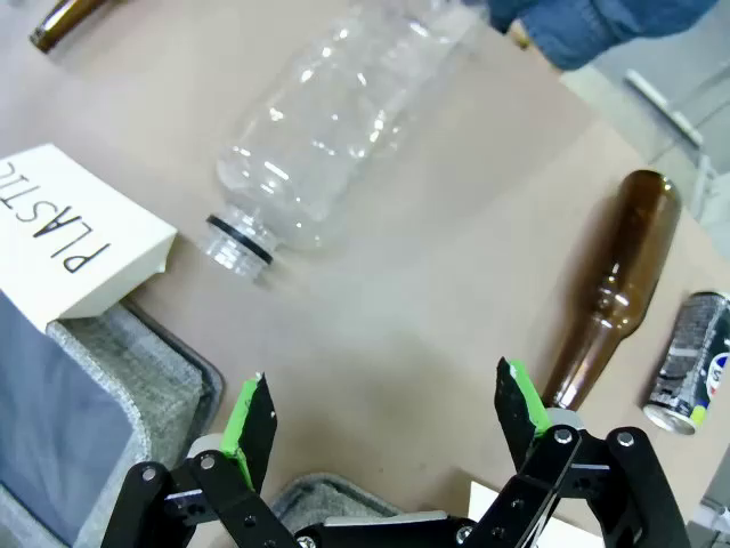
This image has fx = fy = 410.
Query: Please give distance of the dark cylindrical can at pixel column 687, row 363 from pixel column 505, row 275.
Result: 16.6 centimetres
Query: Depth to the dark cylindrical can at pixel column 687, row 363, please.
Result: 24.4 centimetres
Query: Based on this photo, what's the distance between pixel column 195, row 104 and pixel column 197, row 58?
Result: 4.0 centimetres
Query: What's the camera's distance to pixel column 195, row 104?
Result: 25.2 centimetres
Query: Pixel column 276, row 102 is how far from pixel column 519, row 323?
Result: 21.9 centimetres
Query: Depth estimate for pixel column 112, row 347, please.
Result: 17.2 centimetres
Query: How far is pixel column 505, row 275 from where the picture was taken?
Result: 26.6 centimetres
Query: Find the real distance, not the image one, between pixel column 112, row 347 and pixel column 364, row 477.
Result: 16.7 centimetres
